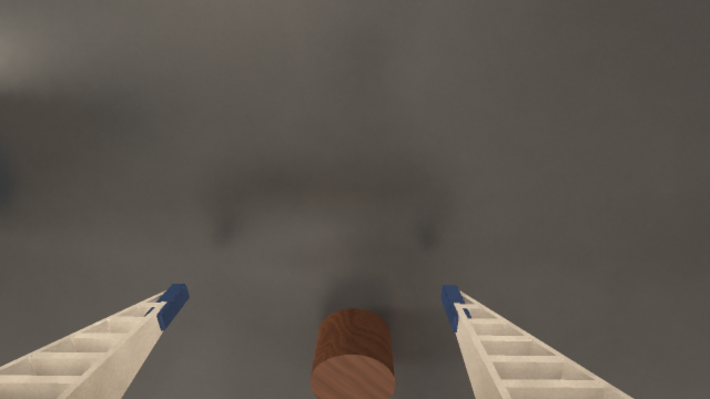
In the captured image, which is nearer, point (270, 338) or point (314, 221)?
point (314, 221)

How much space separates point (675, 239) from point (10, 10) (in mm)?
260

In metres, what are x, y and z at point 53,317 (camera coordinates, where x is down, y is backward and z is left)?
(0.059, -0.159, 0.151)

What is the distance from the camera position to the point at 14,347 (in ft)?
0.554

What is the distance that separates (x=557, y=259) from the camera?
0.138 meters

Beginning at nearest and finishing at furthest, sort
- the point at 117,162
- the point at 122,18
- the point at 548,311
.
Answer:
the point at 122,18, the point at 117,162, the point at 548,311

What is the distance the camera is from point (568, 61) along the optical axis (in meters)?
0.106

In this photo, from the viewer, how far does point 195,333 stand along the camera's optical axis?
0.529ft

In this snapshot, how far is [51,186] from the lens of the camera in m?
0.130

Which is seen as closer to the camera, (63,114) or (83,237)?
(63,114)

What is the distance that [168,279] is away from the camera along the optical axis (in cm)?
14.8

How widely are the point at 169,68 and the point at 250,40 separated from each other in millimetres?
31

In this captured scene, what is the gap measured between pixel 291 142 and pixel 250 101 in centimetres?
2.0

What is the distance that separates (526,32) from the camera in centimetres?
10.3

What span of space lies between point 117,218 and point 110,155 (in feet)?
0.093

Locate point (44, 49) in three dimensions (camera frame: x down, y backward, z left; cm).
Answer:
(-5.1, -10.8, 10.6)

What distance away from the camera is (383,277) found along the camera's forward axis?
0.144 meters
